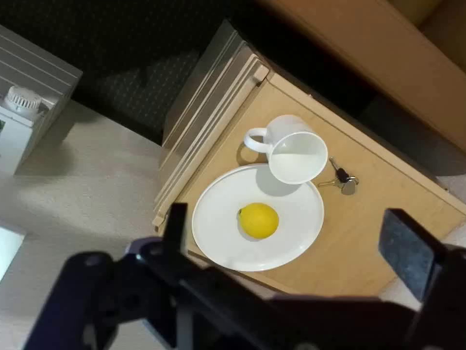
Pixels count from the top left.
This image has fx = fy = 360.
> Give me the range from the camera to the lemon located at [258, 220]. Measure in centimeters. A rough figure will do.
66 centimeters
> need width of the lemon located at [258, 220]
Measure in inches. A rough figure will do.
3 inches
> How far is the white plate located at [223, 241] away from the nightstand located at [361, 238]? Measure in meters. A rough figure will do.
0.31 meters
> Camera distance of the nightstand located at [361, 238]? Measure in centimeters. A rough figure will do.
78 centimeters
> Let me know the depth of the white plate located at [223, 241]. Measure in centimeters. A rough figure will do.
75 centimeters
